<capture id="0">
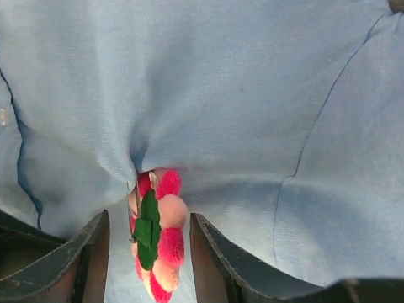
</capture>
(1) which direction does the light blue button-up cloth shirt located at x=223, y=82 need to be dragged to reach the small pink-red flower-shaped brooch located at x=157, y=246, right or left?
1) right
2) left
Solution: 2
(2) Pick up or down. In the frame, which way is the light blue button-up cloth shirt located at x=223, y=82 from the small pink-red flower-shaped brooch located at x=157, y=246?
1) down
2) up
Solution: 2
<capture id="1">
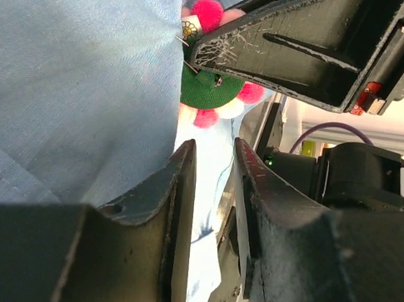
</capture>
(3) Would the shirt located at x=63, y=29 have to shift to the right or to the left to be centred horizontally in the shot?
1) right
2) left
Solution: 1
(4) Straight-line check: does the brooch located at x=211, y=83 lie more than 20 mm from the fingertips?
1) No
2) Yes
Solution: 2
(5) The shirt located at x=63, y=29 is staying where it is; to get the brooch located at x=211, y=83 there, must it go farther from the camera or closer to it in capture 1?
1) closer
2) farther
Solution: 1
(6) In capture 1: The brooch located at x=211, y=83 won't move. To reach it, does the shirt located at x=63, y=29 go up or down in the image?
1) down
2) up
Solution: 1
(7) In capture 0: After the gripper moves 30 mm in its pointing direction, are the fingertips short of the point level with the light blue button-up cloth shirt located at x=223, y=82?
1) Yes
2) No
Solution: 1
